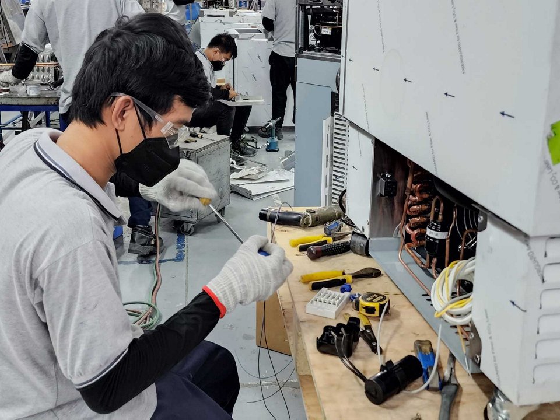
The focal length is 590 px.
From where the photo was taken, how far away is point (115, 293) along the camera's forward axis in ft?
3.16

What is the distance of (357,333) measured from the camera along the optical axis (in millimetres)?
1198

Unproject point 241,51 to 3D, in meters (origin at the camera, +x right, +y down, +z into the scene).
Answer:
(-0.39, -1.60, 5.99)

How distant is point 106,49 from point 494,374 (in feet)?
2.81

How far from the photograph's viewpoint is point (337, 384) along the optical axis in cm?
108

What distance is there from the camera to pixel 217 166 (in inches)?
147

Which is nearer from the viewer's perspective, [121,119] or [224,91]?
[121,119]

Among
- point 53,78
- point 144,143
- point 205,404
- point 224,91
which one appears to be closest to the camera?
point 144,143

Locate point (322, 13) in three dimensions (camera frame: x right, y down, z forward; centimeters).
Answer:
(20, -93, 279)

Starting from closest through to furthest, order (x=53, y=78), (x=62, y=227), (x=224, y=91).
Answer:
(x=62, y=227), (x=53, y=78), (x=224, y=91)

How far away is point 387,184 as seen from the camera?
1.45m

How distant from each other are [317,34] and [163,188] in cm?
144

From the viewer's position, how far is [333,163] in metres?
2.00

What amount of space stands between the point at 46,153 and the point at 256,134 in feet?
17.4

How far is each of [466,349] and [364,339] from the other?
0.73 ft

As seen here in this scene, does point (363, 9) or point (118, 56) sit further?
point (363, 9)

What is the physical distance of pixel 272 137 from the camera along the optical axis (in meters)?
5.73

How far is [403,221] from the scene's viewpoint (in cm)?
153

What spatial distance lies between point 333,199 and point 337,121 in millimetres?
267

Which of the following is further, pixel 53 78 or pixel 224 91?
pixel 224 91

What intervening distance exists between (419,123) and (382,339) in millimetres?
452

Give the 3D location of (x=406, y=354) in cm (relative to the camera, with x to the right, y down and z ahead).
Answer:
(25, 29, 117)

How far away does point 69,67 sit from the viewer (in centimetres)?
318
